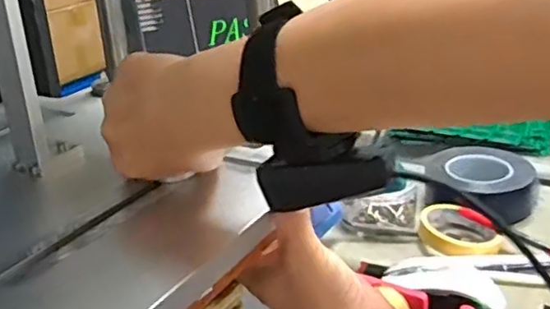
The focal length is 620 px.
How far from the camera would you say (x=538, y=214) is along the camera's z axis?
82.4cm

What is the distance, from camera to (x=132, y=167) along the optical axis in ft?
1.250

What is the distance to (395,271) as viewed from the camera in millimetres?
685

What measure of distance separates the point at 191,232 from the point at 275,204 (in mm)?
96

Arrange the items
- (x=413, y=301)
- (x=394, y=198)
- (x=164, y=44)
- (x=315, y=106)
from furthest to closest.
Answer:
(x=164, y=44) > (x=394, y=198) > (x=413, y=301) > (x=315, y=106)

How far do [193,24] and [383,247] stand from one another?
0.419 meters

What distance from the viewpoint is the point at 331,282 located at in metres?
0.364

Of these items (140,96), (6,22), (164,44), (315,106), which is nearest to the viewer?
(315,106)

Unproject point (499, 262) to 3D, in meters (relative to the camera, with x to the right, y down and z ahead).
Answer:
(0.245, 0.117, 0.716)

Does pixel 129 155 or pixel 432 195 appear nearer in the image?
pixel 129 155

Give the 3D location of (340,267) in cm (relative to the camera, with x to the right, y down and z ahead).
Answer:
(3.8, 6.6, 37.2)

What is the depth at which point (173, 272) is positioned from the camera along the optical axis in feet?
1.366

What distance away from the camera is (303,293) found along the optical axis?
0.364 m

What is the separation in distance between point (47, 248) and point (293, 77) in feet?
0.572

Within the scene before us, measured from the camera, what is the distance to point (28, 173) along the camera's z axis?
1.435 ft

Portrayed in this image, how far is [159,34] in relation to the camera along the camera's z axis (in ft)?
2.903

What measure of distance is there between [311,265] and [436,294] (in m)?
0.312

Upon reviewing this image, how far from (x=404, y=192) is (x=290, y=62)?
555 mm

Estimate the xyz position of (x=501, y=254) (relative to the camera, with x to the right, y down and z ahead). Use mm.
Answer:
(257, 113, 743)

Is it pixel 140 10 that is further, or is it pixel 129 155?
pixel 140 10

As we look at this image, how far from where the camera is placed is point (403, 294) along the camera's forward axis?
565 mm

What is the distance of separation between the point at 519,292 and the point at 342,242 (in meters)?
0.213

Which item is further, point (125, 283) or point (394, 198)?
point (394, 198)
